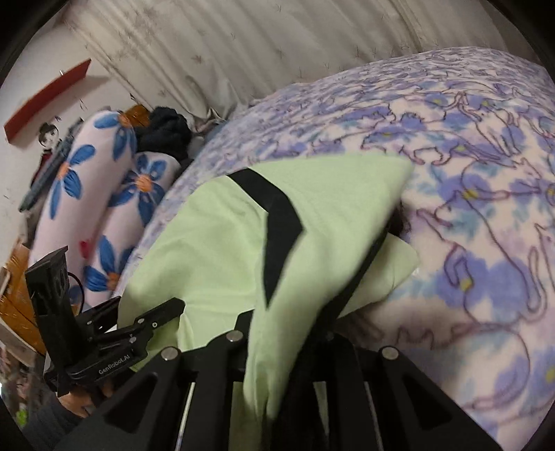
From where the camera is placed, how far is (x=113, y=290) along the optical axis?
1.497ft

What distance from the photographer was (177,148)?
30.55 inches

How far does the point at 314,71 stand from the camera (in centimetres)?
73.7

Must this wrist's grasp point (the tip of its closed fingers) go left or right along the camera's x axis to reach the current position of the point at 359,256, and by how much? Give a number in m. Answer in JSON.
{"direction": "right", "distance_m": 0.041}

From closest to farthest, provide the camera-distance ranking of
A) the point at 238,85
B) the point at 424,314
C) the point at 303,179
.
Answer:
the point at 424,314 → the point at 303,179 → the point at 238,85

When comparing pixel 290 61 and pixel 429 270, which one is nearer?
pixel 429 270

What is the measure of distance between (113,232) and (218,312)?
53.9 centimetres

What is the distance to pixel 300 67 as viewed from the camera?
738 millimetres

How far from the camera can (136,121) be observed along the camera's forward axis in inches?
35.75

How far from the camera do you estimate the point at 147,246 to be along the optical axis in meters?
0.447

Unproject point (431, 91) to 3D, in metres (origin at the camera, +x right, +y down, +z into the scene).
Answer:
(0.256, -0.246, 0.217)

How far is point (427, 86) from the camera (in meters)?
0.231

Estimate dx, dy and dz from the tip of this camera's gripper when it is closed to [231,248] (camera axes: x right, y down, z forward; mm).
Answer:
(-43, -28, 60)

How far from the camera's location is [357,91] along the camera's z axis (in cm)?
35.5

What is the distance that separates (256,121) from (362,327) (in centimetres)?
62.2

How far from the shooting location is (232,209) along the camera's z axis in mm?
214

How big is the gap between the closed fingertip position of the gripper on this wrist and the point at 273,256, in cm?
2.8

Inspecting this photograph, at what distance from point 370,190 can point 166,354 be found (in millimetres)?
136

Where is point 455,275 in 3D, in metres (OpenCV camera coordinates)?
(0.120, 0.025, 0.104)

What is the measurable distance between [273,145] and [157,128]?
690 millimetres

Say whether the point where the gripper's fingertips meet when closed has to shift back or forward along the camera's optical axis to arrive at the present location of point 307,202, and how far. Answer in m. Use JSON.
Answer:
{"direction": "forward", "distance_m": 0.023}

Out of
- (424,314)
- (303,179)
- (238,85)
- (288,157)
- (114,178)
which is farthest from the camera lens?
(238,85)

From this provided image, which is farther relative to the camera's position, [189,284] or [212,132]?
[212,132]

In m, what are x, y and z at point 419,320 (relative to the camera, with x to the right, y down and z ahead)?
(0.091, 0.052, 0.107)

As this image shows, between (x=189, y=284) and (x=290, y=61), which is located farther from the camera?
(x=290, y=61)

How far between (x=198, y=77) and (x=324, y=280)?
3.752 ft

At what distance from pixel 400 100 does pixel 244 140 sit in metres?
0.378
